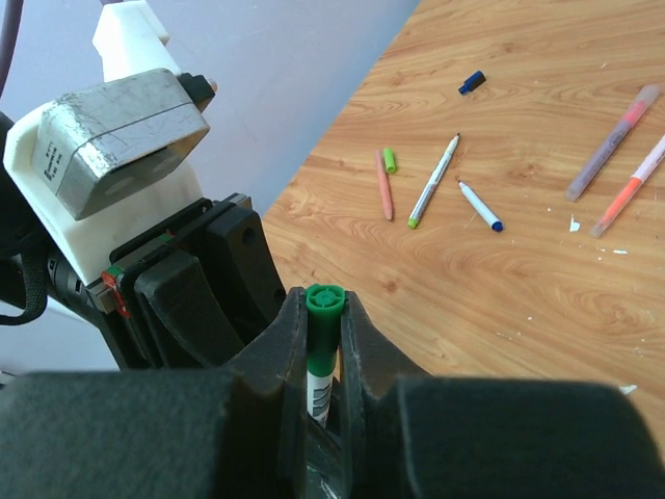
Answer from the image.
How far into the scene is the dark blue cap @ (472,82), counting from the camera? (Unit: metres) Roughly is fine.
0.48 metres

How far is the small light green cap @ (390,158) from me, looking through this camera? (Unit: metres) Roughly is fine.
0.51 metres

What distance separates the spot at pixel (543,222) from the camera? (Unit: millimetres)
333 millimetres

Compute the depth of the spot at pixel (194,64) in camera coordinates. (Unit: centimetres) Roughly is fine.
64 centimetres

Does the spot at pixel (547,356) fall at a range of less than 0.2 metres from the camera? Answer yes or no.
no

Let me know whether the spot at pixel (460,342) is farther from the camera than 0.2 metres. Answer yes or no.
yes

